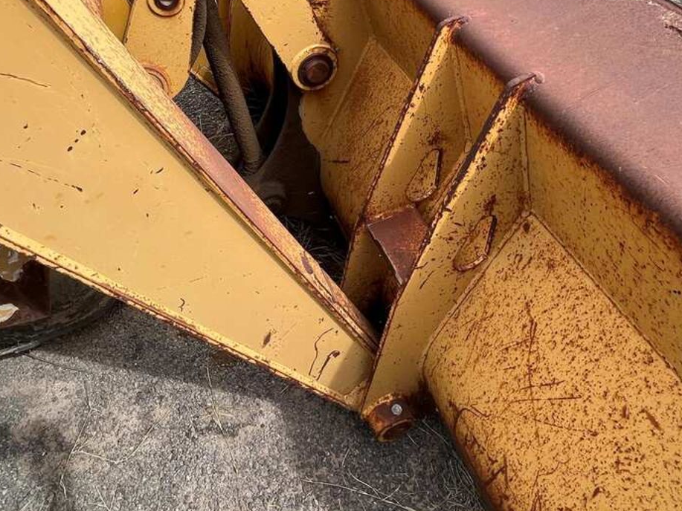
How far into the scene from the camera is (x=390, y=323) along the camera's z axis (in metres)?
1.68

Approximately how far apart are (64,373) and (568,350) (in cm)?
164

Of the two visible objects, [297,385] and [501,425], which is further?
[297,385]

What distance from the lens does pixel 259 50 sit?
274 cm

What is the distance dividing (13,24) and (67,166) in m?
0.27

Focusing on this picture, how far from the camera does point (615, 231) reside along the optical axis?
1210mm

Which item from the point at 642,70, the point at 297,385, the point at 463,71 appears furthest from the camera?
the point at 297,385

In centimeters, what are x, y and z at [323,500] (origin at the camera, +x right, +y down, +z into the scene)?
(-6, 68, 201)

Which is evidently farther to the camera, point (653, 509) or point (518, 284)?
point (518, 284)

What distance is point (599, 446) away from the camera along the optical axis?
135 centimetres

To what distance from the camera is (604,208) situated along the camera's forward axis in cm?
121

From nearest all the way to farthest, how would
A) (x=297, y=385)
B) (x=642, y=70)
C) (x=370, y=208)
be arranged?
(x=642, y=70), (x=370, y=208), (x=297, y=385)

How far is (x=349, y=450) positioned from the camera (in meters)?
2.10

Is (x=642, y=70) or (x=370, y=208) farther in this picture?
(x=370, y=208)

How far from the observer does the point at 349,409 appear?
2.08 metres

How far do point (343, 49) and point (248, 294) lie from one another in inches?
41.0

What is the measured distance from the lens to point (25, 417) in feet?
7.03

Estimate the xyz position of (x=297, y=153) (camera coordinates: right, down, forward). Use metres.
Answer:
(-0.18, -0.42, 2.59)

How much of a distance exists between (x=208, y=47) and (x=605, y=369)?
4.65 ft

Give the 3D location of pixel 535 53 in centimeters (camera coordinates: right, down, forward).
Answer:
(40, -42, 134)

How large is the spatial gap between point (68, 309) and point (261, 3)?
119 cm

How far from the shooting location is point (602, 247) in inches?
50.4

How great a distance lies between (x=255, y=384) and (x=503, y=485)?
37.6 inches
